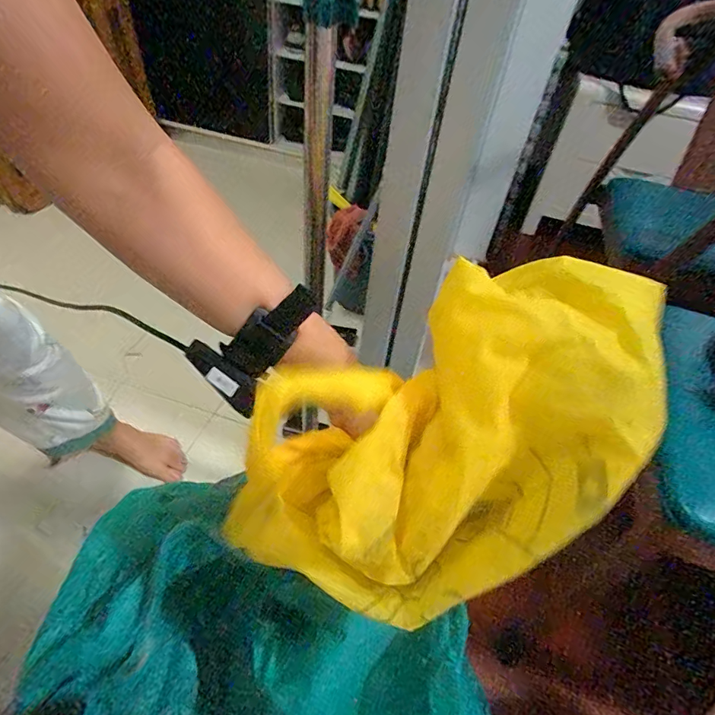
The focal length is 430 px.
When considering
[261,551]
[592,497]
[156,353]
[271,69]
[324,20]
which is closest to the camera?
[592,497]

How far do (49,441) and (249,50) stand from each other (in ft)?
5.017

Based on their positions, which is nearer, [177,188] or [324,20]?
[177,188]

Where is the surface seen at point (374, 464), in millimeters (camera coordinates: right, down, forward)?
(10, 65, 263)

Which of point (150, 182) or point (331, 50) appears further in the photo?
point (331, 50)

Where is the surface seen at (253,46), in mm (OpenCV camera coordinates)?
(-375, -1123, 1569)

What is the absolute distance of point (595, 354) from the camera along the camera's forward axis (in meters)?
0.223

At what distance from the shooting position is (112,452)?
0.816m

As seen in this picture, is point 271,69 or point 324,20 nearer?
point 324,20

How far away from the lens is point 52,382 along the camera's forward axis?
642 millimetres

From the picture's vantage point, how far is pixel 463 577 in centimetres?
26.0

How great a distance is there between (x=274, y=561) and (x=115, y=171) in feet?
0.927

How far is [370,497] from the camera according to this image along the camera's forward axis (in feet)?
0.860

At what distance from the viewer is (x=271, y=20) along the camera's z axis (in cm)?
147.7

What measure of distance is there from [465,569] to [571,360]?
14.0 cm

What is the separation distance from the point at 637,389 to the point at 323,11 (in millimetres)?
1540

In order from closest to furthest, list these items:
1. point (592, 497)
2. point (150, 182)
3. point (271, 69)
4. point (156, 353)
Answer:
1. point (592, 497)
2. point (150, 182)
3. point (156, 353)
4. point (271, 69)

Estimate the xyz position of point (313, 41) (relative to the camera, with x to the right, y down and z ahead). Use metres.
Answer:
(-0.142, -1.026, 1.409)

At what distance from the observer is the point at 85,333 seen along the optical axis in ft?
3.124

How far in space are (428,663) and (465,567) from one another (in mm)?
122

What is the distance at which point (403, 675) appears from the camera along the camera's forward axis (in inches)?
13.18

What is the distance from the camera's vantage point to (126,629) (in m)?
0.340

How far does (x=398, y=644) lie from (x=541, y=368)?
249mm
